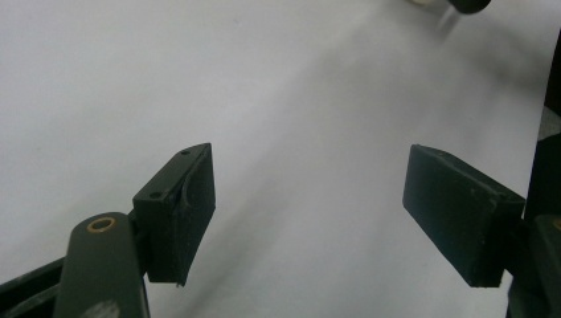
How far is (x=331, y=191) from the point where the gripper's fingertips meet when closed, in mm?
65

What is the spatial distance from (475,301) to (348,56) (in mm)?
186

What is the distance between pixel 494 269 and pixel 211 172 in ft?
0.284

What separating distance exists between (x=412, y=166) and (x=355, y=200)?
0.229 feet

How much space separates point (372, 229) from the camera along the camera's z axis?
16.6 cm

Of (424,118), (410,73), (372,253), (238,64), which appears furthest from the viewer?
(410,73)

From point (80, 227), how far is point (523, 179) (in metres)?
0.274

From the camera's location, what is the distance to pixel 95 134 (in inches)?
5.97

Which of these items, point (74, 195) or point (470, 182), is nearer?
point (470, 182)

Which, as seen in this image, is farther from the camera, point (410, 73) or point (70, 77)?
point (410, 73)

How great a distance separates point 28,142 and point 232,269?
11.9 cm

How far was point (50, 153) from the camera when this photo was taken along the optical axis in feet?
0.466

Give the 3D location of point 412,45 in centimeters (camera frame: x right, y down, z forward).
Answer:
(11.9, -10.3, 25.9)

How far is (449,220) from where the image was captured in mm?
83

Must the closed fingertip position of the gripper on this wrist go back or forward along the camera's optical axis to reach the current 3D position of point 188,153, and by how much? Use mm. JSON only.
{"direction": "back", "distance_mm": 18}

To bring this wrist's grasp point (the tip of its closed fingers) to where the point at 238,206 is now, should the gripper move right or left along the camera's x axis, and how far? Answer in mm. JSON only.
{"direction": "left", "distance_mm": 32}

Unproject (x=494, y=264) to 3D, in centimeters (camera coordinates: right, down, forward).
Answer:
(5.4, 2.7, 7.3)

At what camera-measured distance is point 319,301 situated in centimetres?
14.1

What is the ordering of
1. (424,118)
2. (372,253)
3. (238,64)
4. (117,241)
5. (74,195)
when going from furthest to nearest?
1. (424,118)
2. (238,64)
3. (372,253)
4. (74,195)
5. (117,241)

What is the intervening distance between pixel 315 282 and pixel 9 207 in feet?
0.476

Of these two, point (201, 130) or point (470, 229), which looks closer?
point (470, 229)

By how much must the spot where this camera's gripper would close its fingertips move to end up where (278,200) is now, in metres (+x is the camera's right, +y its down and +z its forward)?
(-0.011, 0.021, 0.048)

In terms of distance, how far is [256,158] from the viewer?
0.169 m

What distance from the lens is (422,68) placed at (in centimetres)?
24.7

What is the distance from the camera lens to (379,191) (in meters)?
0.179

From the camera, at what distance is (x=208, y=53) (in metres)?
0.197

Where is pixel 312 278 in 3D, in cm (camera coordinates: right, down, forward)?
(1.6, 6.0, 14.5)
